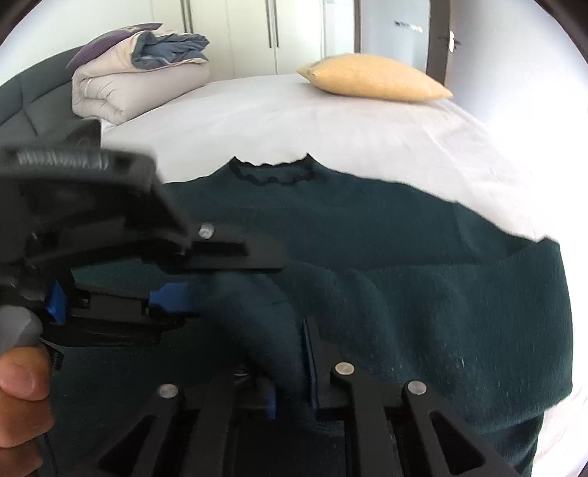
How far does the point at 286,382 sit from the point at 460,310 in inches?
5.64

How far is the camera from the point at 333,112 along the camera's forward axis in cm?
45.9

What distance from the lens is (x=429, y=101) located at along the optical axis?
1.891 ft

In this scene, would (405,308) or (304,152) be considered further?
(304,152)

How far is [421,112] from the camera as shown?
484 millimetres

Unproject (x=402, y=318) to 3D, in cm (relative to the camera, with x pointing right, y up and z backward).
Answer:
(7.3, -5.3, -14.3)

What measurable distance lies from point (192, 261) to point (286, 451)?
11.8 cm

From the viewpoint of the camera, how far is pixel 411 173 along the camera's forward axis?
0.282 metres

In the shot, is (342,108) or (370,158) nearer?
(370,158)

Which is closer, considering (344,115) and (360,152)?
(360,152)

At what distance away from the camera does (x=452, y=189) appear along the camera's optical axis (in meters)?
0.258

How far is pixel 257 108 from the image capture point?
512mm

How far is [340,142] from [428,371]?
328 mm

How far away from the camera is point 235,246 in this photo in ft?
0.348

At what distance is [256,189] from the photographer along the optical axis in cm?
25.4

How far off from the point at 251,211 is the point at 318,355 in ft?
0.540

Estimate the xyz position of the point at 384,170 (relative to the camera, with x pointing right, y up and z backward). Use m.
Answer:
(0.117, 0.090, -0.287)

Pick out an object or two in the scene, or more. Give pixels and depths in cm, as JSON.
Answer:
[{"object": "dark green knit sweater", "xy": [365, 240], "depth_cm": 19.9}]
